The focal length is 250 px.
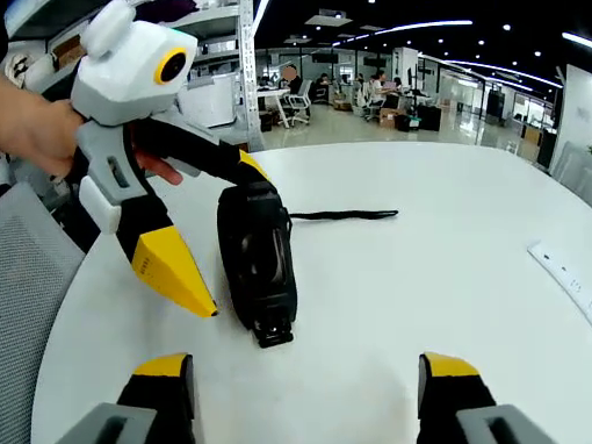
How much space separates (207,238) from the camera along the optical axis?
264 millimetres

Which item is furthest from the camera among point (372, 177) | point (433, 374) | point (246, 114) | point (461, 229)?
point (246, 114)

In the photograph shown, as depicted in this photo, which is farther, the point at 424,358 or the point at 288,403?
the point at 288,403

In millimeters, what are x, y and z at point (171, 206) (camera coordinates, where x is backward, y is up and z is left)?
(-341, 27, 190)

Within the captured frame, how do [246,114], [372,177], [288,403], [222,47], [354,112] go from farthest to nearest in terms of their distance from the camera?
[354,112], [222,47], [246,114], [372,177], [288,403]

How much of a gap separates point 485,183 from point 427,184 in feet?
0.515

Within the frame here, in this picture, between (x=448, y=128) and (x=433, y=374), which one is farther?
(x=448, y=128)

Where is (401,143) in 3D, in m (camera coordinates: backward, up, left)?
(-0.568, 0.206, -0.265)

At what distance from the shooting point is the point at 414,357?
0.133m

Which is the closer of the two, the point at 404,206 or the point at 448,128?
the point at 404,206

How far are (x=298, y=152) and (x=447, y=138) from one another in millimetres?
4472

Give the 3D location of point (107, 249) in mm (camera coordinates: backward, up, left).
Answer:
(-260, -30, 257)

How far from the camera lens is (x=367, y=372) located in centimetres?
13.0

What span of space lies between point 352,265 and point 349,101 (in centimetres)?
611.0

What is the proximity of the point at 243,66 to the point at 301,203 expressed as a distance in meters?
0.754

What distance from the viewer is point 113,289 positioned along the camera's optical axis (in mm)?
199

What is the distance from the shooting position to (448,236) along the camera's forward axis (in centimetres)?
24.1

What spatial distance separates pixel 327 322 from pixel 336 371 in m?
0.040

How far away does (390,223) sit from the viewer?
26.7 cm

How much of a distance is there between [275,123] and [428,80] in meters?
3.905

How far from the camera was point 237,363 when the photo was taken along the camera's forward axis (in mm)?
142

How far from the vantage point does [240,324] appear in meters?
0.168

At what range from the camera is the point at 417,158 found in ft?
1.532
